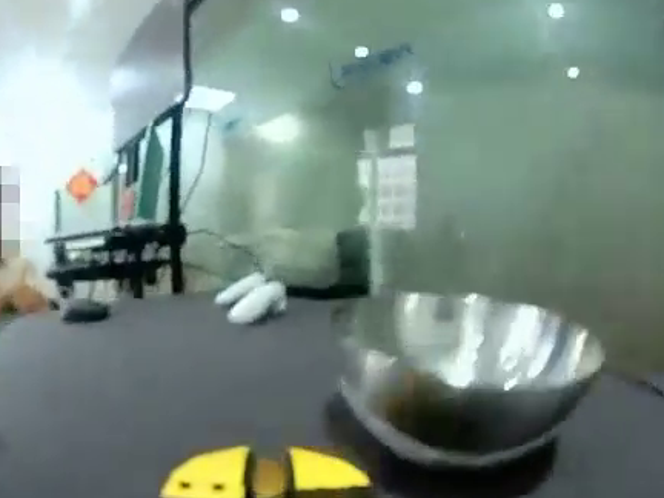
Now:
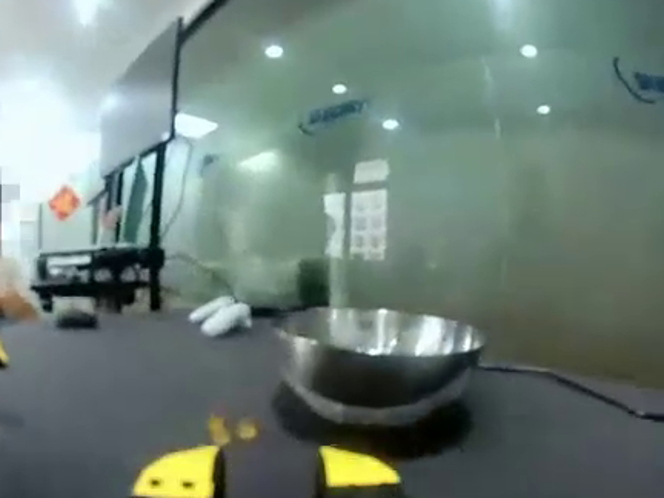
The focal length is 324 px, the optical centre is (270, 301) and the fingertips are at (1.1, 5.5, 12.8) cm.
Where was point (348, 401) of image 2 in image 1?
[434, 444]
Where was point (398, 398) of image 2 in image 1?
[501, 441]
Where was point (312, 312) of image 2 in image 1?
[382, 305]
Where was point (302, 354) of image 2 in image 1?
[372, 373]
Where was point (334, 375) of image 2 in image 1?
[417, 409]
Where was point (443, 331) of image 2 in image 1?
[540, 325]
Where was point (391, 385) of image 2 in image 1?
[493, 425]
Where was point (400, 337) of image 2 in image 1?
[487, 334]
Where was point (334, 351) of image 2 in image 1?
[418, 376]
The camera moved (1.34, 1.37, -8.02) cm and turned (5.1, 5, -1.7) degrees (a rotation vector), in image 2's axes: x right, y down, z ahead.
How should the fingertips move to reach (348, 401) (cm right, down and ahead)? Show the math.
Match in image 1: (434, 444)
Lens distortion: too large to triangulate
Depth by eye ≈ 21.9 cm
Right of the camera ≈ 5.5 cm
Down from the camera ≈ 7.2 cm
Offset = (right, down, depth) − fingertips = (5.5, 7.2, 21.9) − (1.1, 5.5, 12.8) = (4.4, 1.7, 9.1) cm
Would the fingertips close on that exact spot? no
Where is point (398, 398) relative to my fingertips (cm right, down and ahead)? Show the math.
Match in image 1: (501, 441)
Lens distortion: too large to triangulate
Depth by eye ≈ 20.3 cm
Right of the camera ≈ 8.8 cm
Down from the camera ≈ 6.7 cm
Offset = (right, down, depth) − fingertips = (8.8, 6.7, 20.3) − (1.1, 5.5, 12.8) = (7.7, 1.2, 7.5) cm
Would the fingertips close on that exact spot? no
